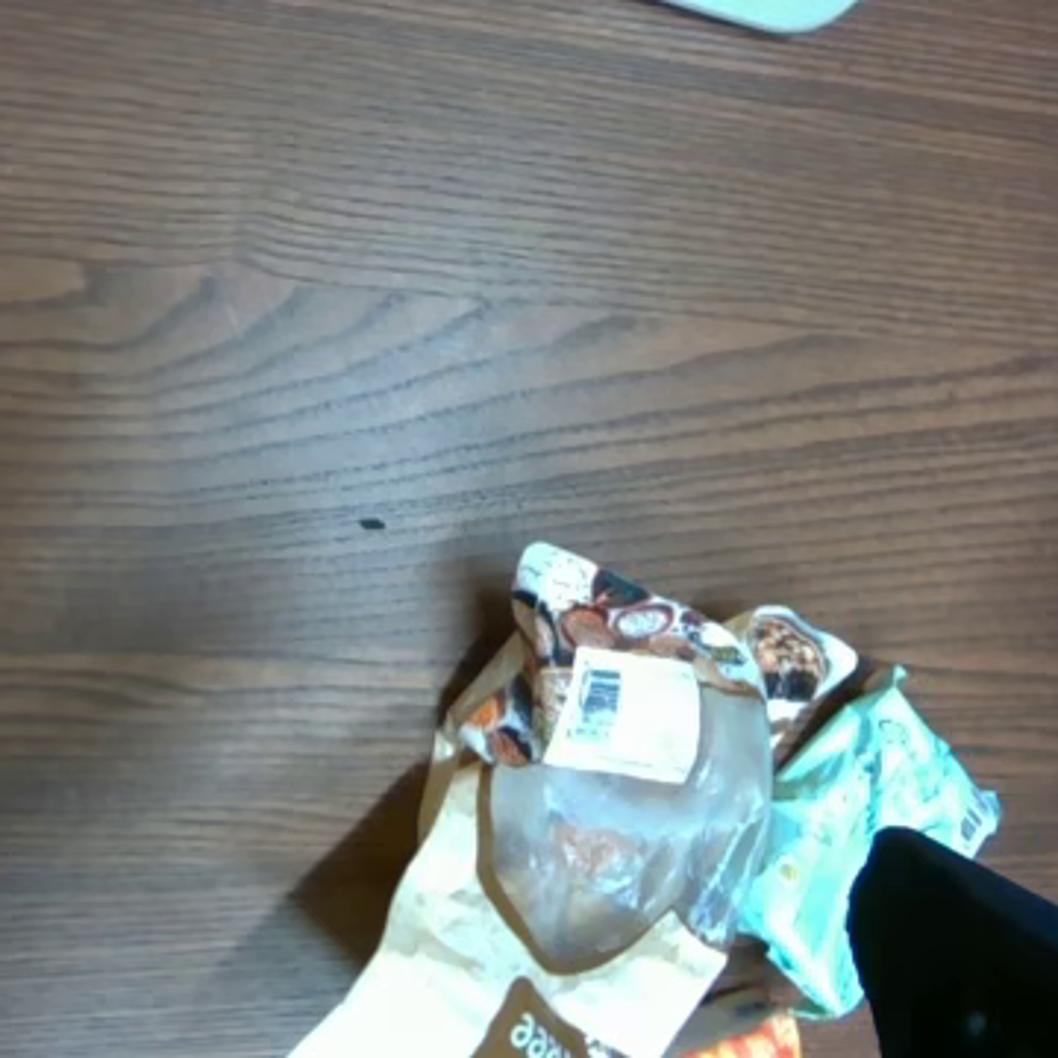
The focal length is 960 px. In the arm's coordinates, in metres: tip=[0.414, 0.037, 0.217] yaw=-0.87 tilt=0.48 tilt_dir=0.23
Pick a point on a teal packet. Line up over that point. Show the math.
Teal packet: at (874, 777)
Spot straight below the gripper: (232, 610)
Gap right in the image ≈ 0.231 m
Gap up in the image ≈ -0.063 m
Image right, in the arm's axes = (cos(yaw), sin(yaw)) = (cos(-0.87), sin(-0.87)) = (0.645, -0.764)
Image up, in the arm's axes = (-sin(yaw), cos(yaw)) = (0.764, 0.645)
Move = gap right * image right + gap up * image up = 0.231 * (0.645, -0.764) + (-0.063) * (0.764, 0.645) = (0.101, -0.217) m
Target = tip + move = (0.414, 0.037) + (0.101, -0.217) = (0.515, -0.180) m
Distance to move = sqrt(0.101^2 + (-0.217)^2) = 0.239 m
Already lined up (within 0.02 m)? 0.239 >= 0.02, so no
